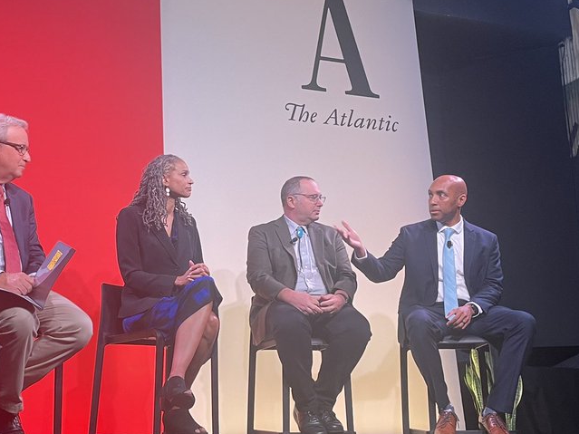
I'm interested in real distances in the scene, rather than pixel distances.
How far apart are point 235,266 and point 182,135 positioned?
0.79 metres

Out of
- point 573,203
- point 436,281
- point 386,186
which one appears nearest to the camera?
point 436,281

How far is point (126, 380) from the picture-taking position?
12.9 ft

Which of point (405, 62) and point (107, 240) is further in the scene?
point (405, 62)

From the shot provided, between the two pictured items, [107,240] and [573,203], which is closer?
[107,240]

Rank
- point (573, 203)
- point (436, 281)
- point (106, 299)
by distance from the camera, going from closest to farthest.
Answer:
point (106, 299) → point (436, 281) → point (573, 203)

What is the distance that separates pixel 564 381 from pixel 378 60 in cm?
243

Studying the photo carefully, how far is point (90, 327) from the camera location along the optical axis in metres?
3.11

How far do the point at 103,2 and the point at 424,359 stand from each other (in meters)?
2.58

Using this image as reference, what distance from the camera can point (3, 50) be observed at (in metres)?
4.06

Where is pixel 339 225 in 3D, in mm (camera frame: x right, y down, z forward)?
(284, 47, 4647)

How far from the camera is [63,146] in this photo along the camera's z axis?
4.06m

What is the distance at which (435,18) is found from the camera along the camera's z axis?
5547 mm

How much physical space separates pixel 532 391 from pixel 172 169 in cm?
300

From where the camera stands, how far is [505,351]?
12.5ft

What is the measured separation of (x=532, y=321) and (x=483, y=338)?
244mm

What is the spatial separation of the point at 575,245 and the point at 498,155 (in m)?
0.82

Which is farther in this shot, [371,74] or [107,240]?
[371,74]

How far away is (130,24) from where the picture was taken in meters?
4.43

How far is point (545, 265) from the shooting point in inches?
224

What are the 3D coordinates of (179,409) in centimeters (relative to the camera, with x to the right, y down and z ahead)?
(-45, 79, 320)

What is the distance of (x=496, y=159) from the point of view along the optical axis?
5807 mm

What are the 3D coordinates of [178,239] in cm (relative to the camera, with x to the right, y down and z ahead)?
(-50, 10, 354)
